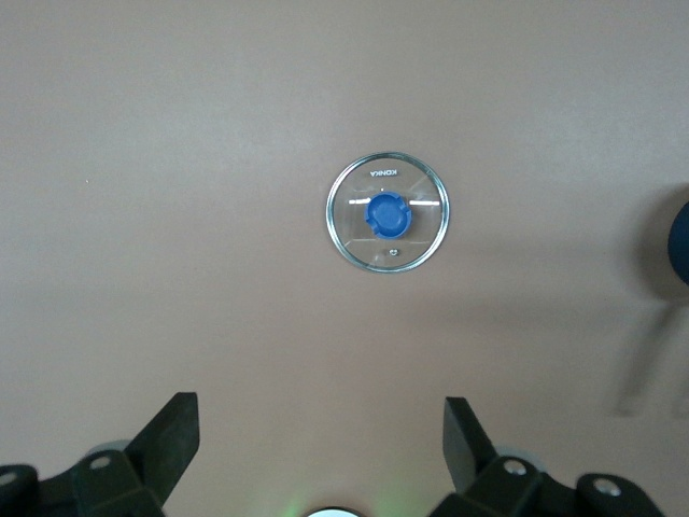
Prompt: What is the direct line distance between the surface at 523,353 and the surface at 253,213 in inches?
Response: about 17.8 inches

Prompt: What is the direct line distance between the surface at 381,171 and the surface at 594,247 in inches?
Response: about 12.6 inches

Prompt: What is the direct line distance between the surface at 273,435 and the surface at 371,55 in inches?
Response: about 23.2 inches

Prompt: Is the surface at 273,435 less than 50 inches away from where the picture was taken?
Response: yep

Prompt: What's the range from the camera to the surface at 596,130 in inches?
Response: about 22.1 inches

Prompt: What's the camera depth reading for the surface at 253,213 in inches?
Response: about 24.0 inches

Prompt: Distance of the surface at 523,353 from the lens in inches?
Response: about 24.4 inches

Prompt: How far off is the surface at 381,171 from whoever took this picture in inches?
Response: about 23.1 inches

